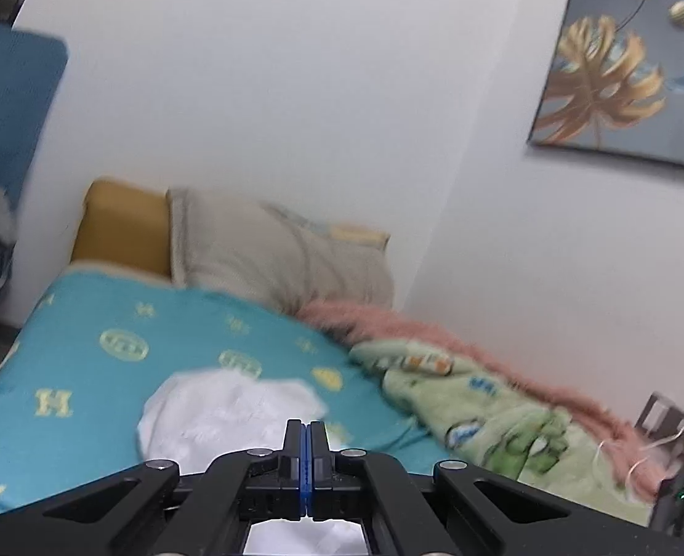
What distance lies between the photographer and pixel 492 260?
1361 mm

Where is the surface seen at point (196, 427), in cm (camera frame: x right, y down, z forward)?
(-16.3, 16.6, 47.8)

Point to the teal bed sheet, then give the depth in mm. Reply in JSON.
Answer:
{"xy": [68, 361], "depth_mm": 515}

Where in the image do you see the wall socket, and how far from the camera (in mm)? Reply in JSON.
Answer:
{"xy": [683, 435], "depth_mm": 697}

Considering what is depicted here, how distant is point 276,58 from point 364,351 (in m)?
0.886

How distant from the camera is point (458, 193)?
62.10 inches

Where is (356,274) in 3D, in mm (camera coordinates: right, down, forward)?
(40, -9, 1311)

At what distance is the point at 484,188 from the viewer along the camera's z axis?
147.0 cm

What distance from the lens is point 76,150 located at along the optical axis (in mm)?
1084

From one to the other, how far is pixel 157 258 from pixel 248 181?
36.9 centimetres

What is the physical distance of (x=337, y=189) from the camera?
1.428 metres

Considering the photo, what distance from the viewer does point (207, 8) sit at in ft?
3.677

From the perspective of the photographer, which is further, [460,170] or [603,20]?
[460,170]

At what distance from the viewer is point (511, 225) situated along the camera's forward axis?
132.9 centimetres

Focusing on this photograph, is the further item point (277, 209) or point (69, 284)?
point (277, 209)

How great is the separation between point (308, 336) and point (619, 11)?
1367mm

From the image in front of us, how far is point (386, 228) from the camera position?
60.68 inches

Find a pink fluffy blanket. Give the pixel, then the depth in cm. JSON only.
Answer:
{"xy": [455, 342], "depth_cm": 104.0}

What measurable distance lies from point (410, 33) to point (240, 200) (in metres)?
0.834

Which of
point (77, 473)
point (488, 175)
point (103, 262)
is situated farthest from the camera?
point (488, 175)

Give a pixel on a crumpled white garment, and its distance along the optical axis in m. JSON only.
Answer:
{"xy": [234, 416], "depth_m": 0.520}
